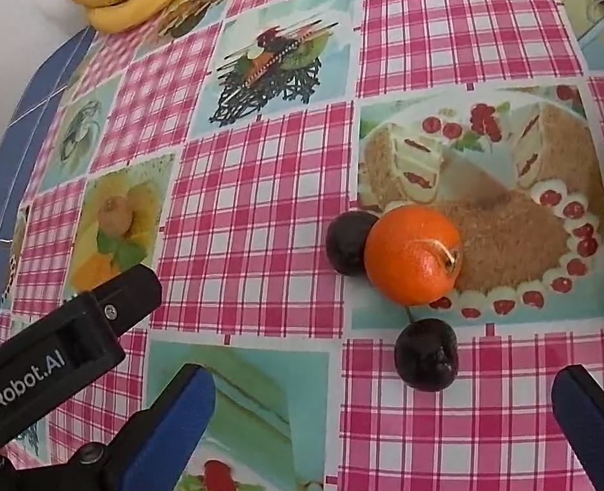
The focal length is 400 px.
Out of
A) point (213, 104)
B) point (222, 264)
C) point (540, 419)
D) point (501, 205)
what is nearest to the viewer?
point (540, 419)

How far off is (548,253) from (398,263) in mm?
66

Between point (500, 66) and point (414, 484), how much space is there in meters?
0.20

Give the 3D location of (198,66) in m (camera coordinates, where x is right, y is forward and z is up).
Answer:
(-0.089, 0.294, 0.143)

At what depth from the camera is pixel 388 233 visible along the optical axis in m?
0.14

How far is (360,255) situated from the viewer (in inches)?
6.30

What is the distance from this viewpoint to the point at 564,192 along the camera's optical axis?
0.468ft

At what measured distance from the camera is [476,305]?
0.483 feet

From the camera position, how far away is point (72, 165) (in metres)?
0.35

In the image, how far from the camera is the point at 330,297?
178 mm

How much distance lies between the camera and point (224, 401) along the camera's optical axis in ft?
0.61

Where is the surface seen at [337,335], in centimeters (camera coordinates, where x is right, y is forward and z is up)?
(1.5, 17.1, -3.9)

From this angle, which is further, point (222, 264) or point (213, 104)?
point (213, 104)

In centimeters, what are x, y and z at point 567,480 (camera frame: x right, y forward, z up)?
(9.6, 10.6, -9.1)

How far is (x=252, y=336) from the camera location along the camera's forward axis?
191 millimetres

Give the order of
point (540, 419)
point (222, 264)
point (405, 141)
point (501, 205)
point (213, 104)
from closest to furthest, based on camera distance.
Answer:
point (540, 419) → point (501, 205) → point (405, 141) → point (222, 264) → point (213, 104)

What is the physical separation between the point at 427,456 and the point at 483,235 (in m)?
0.10

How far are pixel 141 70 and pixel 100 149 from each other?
3.41 inches

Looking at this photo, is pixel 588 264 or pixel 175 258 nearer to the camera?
pixel 588 264

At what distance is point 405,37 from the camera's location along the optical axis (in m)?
0.21

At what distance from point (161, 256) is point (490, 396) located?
0.653ft

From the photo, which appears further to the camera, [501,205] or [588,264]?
[501,205]

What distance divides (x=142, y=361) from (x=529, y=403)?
0.21 meters
